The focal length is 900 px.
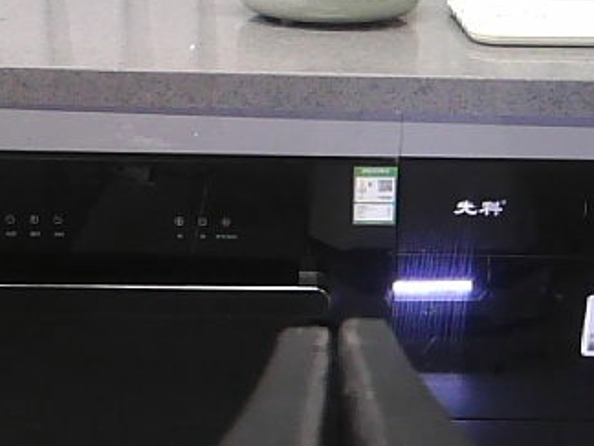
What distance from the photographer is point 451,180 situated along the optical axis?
94.3cm

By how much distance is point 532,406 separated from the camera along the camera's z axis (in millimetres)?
1047

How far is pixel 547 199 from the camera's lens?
948 mm

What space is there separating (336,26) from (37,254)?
0.448 meters

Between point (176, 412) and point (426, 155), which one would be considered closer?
point (426, 155)

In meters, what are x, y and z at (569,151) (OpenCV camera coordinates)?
(0.280, -0.074, 0.925)

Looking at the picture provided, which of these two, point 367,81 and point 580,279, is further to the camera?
point 580,279

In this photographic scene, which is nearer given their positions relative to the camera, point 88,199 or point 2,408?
point 88,199

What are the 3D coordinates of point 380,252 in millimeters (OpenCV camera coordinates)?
(90, 31, 975)

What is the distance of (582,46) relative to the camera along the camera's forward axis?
1028 millimetres

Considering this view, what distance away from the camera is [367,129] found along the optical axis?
36.21 inches

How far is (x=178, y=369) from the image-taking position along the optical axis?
1.024 meters

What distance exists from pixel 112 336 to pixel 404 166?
366mm

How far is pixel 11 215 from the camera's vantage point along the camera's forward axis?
96.2cm

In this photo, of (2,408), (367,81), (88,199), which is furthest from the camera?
(2,408)

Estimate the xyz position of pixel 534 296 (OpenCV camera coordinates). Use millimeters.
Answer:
(259, 80, 993)

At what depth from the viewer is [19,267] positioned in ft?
3.235

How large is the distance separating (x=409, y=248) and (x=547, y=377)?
224 millimetres

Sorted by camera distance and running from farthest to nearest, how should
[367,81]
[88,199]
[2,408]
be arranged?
[2,408]
[88,199]
[367,81]

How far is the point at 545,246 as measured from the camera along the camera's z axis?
0.970m

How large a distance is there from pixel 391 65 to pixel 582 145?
21.3 cm

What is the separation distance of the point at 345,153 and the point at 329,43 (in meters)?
0.168

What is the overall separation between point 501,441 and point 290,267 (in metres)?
0.327
